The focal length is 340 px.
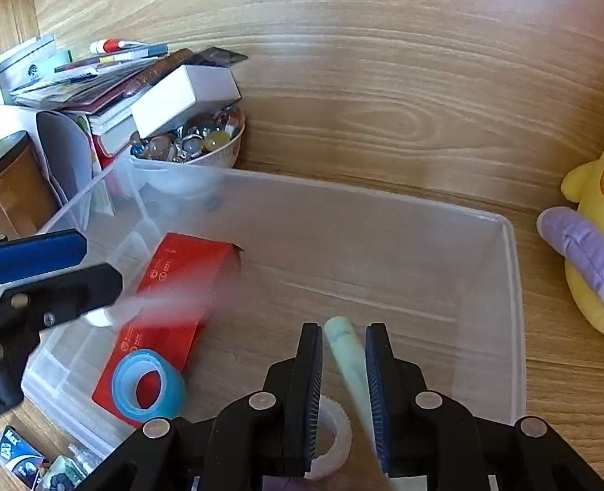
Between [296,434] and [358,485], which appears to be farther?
[358,485]

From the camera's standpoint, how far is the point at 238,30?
260 mm

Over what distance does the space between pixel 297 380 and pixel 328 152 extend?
0.255 meters

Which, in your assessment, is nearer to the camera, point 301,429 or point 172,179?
point 301,429

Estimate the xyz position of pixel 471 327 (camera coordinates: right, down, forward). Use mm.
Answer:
(93, 46, 171)

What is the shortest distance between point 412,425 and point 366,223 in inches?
4.94

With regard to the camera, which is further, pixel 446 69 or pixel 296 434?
pixel 446 69

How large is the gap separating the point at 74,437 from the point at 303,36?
33.2 cm

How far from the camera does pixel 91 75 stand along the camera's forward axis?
0.741 ft

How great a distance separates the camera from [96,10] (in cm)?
28.1

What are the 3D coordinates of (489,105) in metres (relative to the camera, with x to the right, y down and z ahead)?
(0.144, -0.112, 0.225)

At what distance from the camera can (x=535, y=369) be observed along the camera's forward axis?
0.161 meters

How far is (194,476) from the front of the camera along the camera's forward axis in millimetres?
66

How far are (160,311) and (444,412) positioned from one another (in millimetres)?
171

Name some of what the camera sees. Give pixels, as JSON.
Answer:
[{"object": "pale green tube", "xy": [351, 359]}, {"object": "clear plastic bin", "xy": [512, 271]}]

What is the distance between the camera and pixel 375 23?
219mm

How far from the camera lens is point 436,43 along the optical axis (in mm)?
211

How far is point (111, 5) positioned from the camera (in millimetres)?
272
